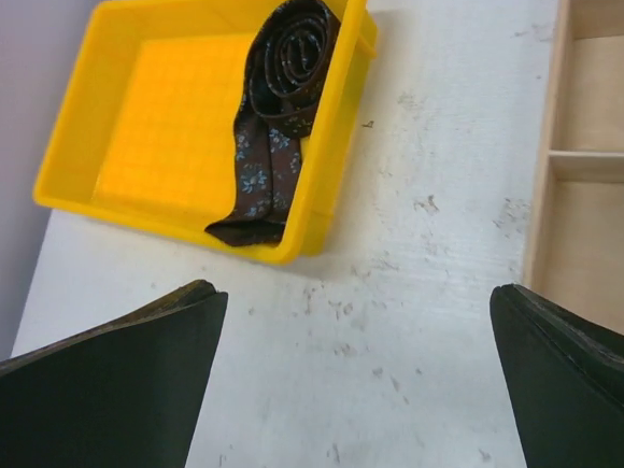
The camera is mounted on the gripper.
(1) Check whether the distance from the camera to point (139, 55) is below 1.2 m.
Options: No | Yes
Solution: Yes
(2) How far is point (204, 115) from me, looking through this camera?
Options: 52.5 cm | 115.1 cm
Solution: 52.5 cm
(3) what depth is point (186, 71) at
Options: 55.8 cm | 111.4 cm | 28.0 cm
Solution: 55.8 cm
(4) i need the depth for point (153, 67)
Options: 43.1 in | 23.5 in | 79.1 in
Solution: 23.5 in
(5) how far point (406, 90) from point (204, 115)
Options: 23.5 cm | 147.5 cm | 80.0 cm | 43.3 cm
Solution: 23.5 cm
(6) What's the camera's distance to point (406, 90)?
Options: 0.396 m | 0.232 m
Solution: 0.396 m
